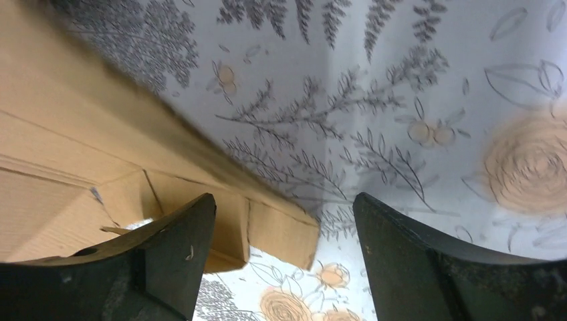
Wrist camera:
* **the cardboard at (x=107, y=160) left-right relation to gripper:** Left.
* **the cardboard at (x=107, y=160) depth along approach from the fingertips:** 5.5 cm.
